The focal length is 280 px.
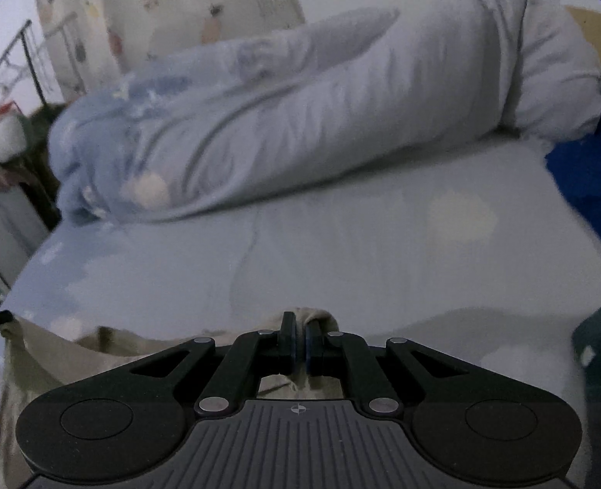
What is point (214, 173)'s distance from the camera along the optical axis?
0.424 meters

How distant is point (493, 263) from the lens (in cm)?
26.6

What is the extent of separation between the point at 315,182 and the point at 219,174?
14.7 centimetres

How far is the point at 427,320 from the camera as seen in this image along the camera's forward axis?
24.5 cm

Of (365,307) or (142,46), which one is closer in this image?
(365,307)

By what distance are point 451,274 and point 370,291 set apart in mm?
89

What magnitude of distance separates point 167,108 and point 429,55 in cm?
49.1

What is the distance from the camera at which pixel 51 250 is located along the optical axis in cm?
60.8

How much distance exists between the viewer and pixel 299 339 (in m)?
0.101

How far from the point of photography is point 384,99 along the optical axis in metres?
0.345

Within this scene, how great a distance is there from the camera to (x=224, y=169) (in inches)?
16.49

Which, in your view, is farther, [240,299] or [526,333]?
[240,299]

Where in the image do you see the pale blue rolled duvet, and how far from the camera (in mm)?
(303, 120), 375 mm

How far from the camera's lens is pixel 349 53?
492mm

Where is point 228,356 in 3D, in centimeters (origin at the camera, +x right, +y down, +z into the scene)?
(-2.1, 3.2, 7.8)

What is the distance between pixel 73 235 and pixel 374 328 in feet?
2.558

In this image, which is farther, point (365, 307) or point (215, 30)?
point (215, 30)

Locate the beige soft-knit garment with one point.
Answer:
(45, 351)

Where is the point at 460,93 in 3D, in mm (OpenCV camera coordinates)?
(237, -226, 344)
